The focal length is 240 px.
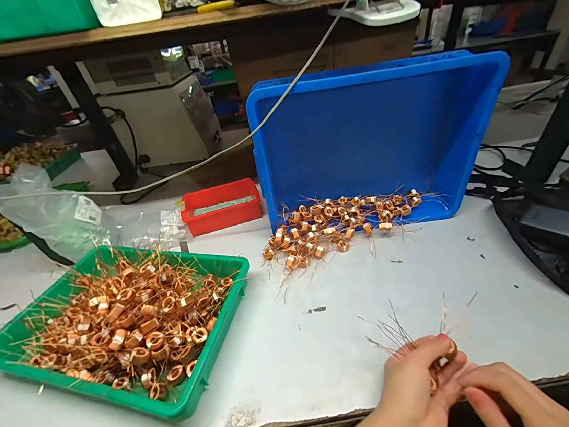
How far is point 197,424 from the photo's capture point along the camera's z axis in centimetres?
31.9

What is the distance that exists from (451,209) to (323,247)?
0.980 feet

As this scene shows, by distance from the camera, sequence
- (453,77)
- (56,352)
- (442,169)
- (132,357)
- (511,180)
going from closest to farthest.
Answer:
1. (132,357)
2. (56,352)
3. (453,77)
4. (442,169)
5. (511,180)

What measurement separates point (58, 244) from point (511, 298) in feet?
2.826

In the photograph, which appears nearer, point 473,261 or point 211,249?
point 473,261

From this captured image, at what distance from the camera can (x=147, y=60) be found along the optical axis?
2.499ft

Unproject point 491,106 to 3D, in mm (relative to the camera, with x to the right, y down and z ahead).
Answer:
(358, -185, 422)

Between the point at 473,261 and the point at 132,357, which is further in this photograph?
the point at 473,261

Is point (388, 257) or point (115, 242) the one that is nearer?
point (388, 257)

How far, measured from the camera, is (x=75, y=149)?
119.1cm

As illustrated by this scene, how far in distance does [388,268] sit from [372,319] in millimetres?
120

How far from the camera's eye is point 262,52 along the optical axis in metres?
0.829

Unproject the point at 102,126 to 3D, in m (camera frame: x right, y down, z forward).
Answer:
(-0.625, -0.300, 0.836)

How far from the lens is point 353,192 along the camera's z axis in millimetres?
596

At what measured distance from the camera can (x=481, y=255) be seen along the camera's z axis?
1.544 feet

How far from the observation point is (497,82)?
402 mm

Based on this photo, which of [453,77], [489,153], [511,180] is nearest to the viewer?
[453,77]

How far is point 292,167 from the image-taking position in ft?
1.873

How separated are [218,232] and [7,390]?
1.413 feet

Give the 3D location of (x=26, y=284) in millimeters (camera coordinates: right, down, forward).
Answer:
(-598, 165, 565)

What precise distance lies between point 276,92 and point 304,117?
132mm

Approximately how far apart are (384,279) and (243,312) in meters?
0.268

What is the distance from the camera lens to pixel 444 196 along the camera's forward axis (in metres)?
0.550
